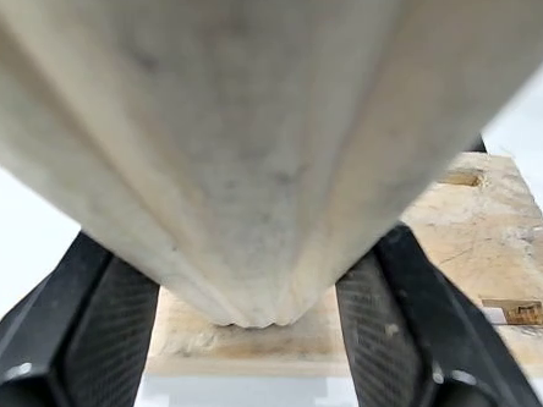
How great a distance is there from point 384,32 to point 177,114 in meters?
0.025

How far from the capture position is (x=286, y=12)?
0.036m

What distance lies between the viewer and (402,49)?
0.131 feet

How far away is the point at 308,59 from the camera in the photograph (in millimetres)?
40

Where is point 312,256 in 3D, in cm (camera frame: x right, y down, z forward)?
(0.7, 1.0, 6.8)

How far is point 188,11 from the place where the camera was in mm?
35

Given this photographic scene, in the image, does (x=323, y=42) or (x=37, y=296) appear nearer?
(x=323, y=42)

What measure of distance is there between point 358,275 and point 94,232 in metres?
0.047

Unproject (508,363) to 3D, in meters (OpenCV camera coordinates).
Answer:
(0.036, 0.024, 0.059)

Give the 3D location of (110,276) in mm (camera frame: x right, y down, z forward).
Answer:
(-28, 13, 63)

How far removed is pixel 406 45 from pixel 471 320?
4.5cm

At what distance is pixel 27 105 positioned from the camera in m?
0.042

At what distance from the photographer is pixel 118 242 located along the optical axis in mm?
62

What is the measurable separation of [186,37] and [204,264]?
0.042 metres

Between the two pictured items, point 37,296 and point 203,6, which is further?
point 37,296

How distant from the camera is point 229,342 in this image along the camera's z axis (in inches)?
5.51

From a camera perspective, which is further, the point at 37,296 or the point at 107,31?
the point at 37,296

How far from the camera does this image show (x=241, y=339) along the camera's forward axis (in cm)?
14.1

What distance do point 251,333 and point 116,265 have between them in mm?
89

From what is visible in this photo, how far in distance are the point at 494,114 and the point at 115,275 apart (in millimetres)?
62

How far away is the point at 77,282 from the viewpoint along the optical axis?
60mm
